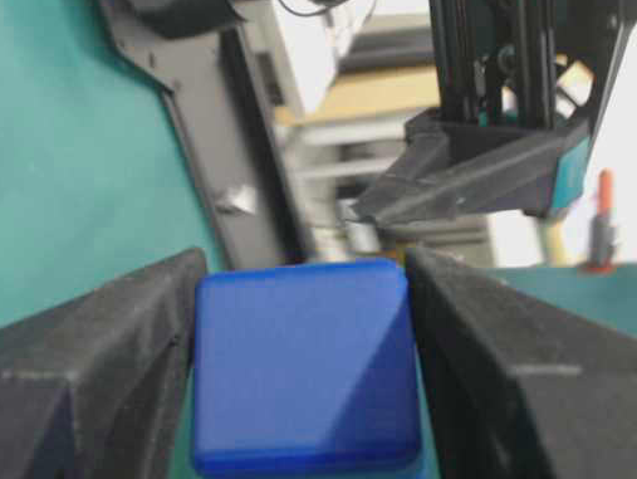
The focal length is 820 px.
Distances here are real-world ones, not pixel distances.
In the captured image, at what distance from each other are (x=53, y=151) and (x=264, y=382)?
0.426 meters

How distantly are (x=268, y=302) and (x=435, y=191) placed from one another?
0.442 ft

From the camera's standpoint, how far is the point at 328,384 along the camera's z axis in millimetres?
134

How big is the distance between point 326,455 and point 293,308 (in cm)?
2.6

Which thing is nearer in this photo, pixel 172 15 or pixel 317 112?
pixel 172 15

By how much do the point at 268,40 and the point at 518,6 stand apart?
0.633 meters

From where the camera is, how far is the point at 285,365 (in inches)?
5.35

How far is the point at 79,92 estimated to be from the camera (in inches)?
21.46

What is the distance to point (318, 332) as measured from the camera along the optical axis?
5.44 inches

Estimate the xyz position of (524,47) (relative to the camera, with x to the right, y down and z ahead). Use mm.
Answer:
(72, -67, 287)

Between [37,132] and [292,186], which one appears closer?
[37,132]

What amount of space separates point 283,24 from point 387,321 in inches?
30.86

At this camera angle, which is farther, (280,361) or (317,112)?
(317,112)

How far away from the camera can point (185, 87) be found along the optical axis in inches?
25.90

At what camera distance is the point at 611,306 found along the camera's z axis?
0.704m

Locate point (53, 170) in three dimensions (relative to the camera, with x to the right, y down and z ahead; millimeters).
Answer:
(-169, -44, 521)

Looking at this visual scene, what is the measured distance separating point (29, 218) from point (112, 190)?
8.3 centimetres

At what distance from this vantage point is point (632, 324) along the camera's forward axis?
673 millimetres

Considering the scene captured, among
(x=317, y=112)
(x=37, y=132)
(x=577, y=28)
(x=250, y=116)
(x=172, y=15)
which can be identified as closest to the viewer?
(x=577, y=28)

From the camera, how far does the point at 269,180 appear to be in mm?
785

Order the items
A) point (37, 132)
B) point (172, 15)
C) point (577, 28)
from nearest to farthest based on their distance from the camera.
point (577, 28)
point (37, 132)
point (172, 15)

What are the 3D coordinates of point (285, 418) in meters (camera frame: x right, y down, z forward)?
(-0.005, 0.029, 0.131)

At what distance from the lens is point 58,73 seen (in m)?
0.527
